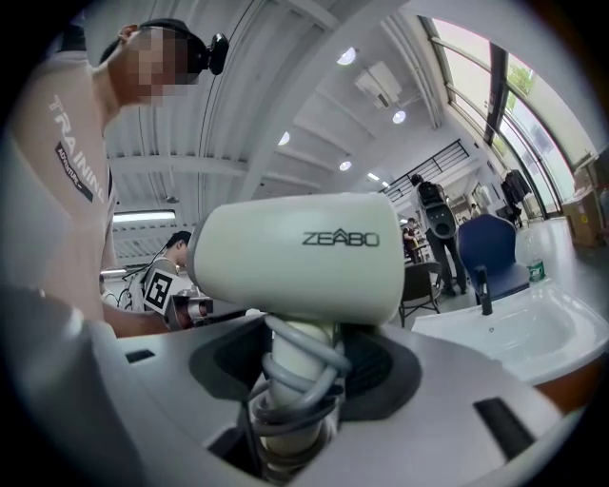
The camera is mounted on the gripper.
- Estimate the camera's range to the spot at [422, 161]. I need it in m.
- 4.191 m.
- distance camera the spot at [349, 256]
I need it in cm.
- 5.7 cm.
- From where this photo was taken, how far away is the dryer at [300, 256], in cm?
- 6.1 cm.
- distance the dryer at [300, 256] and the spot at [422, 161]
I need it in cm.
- 686.7 cm.
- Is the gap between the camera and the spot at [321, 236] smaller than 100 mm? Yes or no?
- Yes.
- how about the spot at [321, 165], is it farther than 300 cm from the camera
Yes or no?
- Yes.
